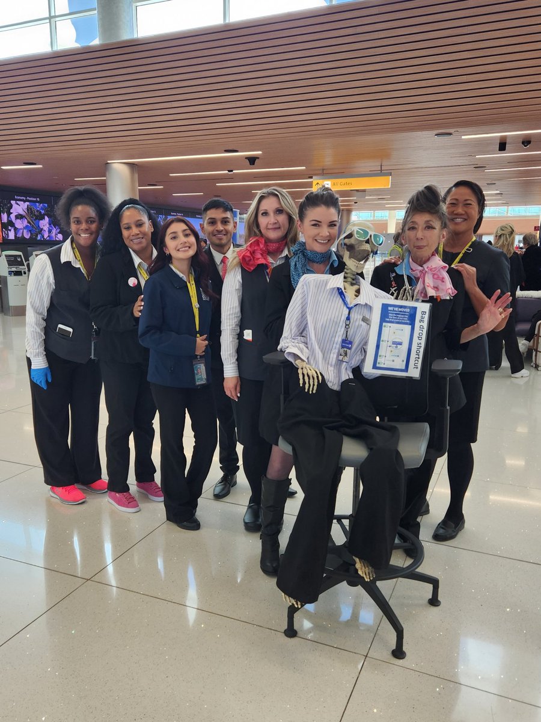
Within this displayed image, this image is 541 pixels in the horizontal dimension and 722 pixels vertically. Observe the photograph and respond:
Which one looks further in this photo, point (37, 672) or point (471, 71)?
point (471, 71)

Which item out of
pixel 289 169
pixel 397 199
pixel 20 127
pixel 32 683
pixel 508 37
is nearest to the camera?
pixel 32 683

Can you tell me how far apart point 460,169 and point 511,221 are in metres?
22.6

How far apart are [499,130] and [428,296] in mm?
7279

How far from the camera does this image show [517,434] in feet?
12.8

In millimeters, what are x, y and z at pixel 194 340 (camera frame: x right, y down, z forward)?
(-349, -92, 2309)

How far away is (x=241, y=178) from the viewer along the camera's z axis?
12836 mm

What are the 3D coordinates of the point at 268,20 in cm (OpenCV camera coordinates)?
(-2, -451, 666)

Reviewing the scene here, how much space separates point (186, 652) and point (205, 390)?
3.79ft

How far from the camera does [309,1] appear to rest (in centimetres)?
666

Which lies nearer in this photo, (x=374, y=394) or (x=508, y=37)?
(x=374, y=394)

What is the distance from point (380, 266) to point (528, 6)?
5.32m

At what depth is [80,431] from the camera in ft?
9.41

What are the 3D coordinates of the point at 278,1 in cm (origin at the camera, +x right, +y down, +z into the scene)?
(10, -483, 677)

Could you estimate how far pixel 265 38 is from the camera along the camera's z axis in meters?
6.71

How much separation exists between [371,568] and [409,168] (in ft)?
36.9

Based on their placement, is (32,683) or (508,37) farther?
(508,37)

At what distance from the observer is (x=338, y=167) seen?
1120 centimetres

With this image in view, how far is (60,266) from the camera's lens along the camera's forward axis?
2.61 meters

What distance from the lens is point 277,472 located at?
2.08 m

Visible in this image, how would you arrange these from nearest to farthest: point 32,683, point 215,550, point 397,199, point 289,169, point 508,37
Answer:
point 32,683, point 215,550, point 508,37, point 289,169, point 397,199

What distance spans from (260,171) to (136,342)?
1011cm

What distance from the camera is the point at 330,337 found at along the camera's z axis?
5.92ft
